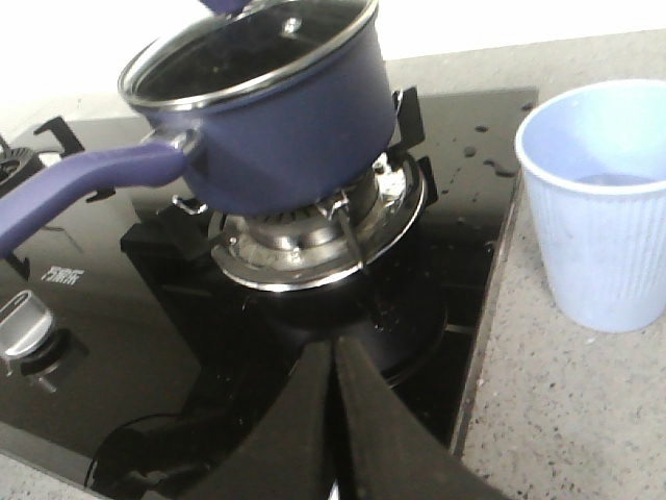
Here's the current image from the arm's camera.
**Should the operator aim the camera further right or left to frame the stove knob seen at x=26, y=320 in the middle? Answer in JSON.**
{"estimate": "left"}

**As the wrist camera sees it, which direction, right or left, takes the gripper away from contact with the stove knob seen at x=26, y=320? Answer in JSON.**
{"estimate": "right"}

